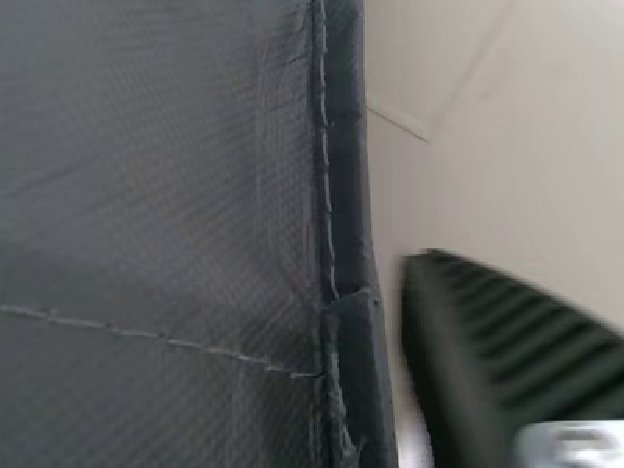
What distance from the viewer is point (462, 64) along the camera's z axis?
0.487 ft

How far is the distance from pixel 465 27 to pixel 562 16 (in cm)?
2.2

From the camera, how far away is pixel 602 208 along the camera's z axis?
0.129 metres

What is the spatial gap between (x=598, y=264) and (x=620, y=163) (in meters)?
0.022

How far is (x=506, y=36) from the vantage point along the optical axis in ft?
0.470

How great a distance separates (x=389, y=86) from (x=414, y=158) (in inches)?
0.76

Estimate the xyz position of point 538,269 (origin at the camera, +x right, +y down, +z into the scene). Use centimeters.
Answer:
(5.0, 0.8, 13.4)

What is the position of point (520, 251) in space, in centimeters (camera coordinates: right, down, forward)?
(4.6, 0.4, 13.7)

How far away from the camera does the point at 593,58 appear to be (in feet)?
0.434

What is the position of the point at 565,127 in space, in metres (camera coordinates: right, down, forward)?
(0.055, -0.023, 0.134)

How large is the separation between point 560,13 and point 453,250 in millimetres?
58

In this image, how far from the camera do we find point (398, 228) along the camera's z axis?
15.2 centimetres

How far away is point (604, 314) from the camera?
4.98 inches

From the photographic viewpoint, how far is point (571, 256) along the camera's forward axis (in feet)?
0.430

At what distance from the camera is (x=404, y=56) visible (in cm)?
15.7

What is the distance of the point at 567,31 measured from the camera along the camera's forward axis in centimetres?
13.6
